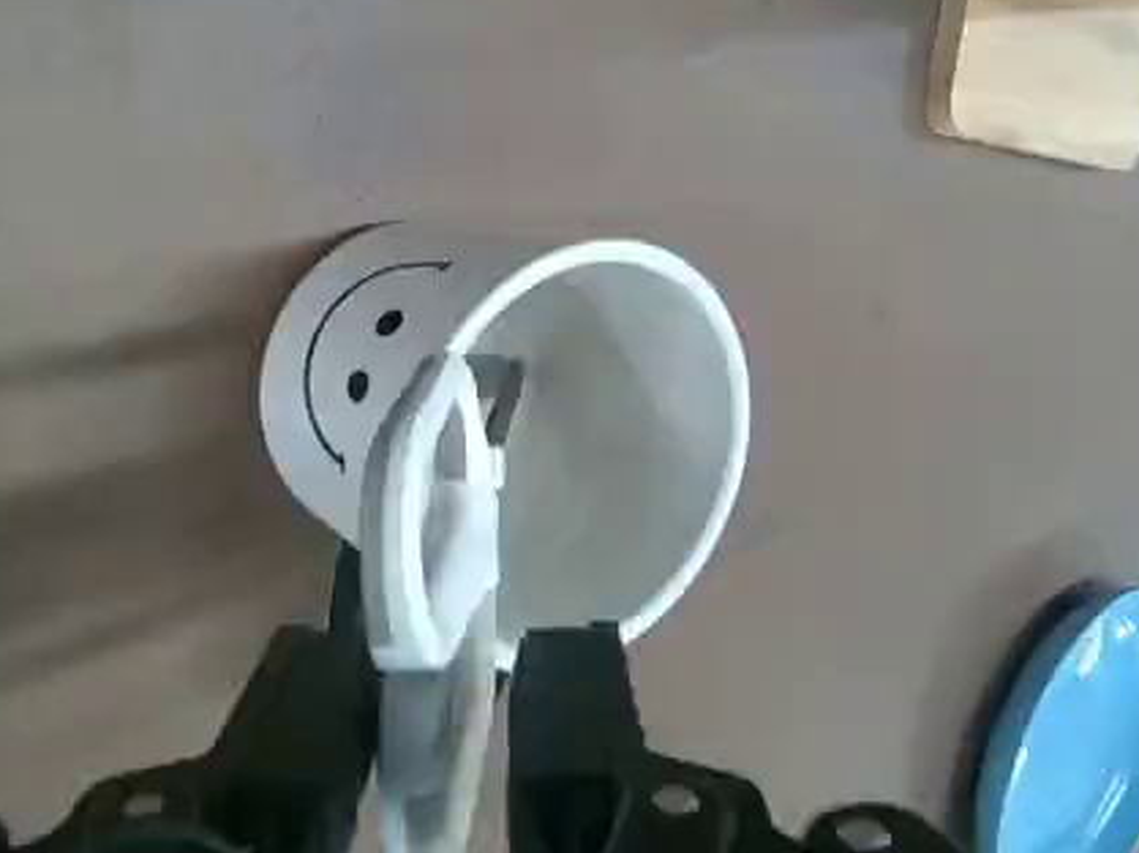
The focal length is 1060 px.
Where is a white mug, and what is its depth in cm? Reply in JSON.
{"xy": [628, 440], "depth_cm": 27.6}
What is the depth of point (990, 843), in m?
0.515
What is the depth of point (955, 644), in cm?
49.9
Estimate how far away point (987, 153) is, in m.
0.439
